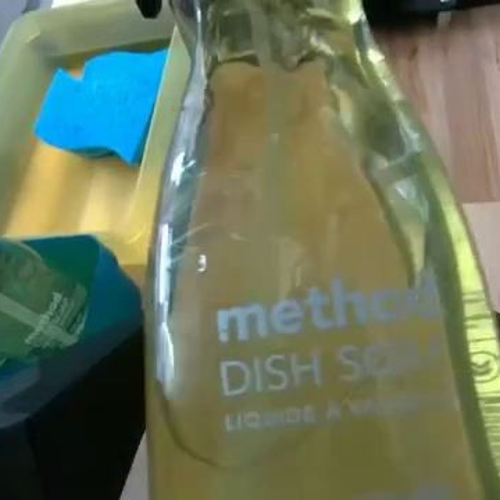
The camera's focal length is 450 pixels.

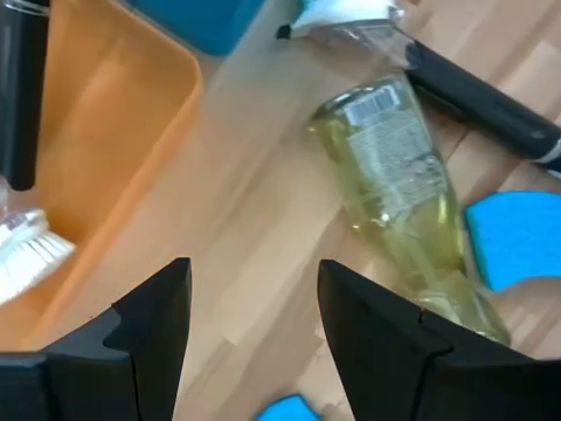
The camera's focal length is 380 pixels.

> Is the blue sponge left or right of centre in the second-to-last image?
left
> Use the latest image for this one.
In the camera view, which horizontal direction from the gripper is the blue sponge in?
right
